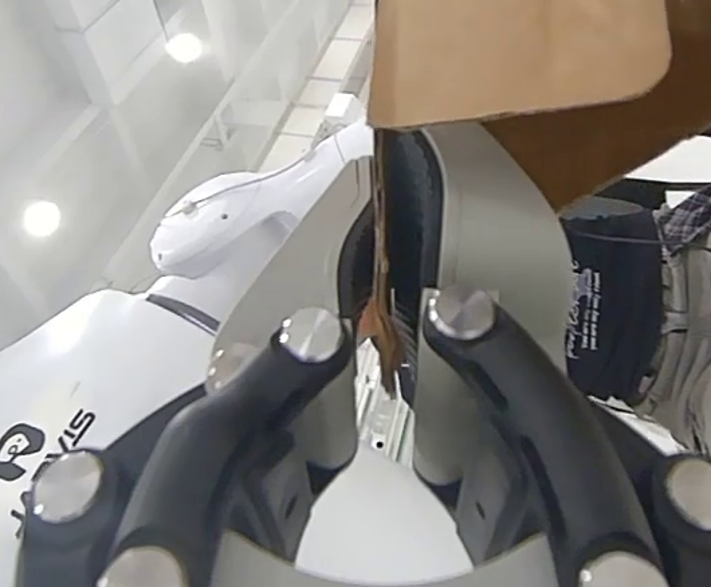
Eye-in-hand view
The z-distance from the camera to pixel x=128, y=194 is 5.111 meters.
The z-distance from the camera to pixel x=699, y=392 is 0.829 meters.
The depth at pixel x=27, y=450 is 0.409 meters.
The camera sees pixel x=117, y=77 at a depth of 4.554 meters.
The depth at pixel x=266, y=226 is 0.562 meters.
The distance between the lens and pixel x=223, y=391 is 0.085 meters.
